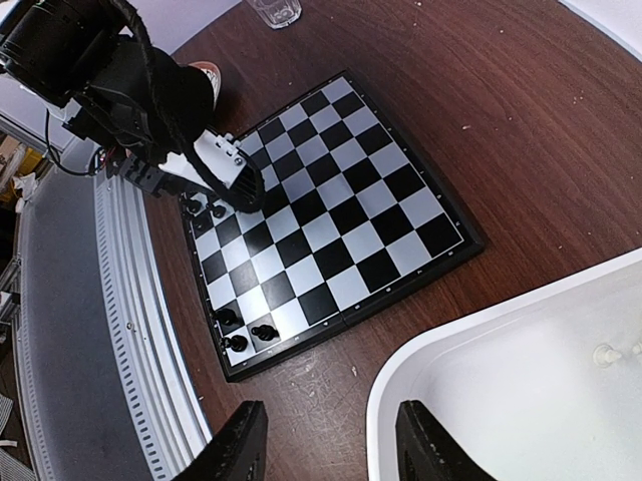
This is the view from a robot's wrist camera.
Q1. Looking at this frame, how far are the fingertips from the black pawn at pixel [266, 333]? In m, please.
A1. 0.236

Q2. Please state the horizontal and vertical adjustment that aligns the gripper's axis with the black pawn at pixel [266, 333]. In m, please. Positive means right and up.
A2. -0.060, -0.125

